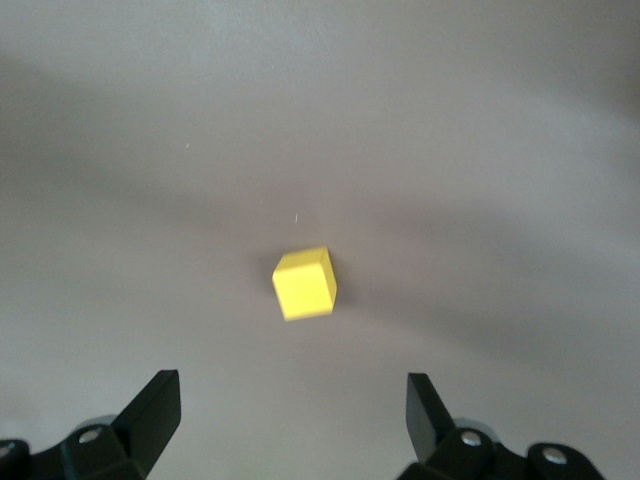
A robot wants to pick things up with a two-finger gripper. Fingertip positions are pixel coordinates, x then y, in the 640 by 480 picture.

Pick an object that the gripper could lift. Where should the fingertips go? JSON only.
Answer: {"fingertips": [[273, 252], [334, 309]]}

